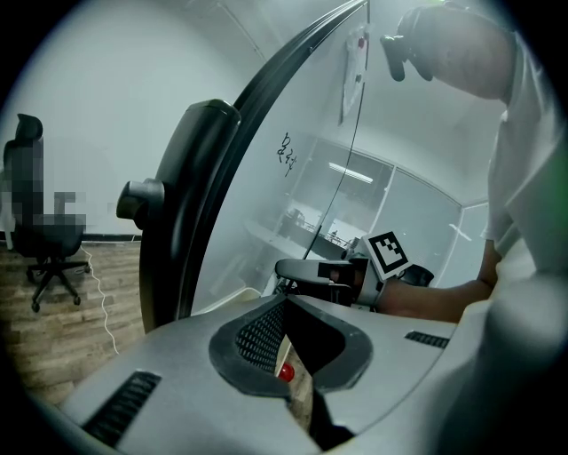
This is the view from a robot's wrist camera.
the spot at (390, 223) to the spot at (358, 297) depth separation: 53.9 inches
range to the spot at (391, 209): 59.1 inches
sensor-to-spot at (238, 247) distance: 5.2 inches
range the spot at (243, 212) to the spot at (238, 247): 1.5 inches
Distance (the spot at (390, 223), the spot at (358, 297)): 75.4 inches
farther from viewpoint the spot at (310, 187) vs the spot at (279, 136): The spot at (310, 187)
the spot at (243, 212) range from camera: 4.5 inches
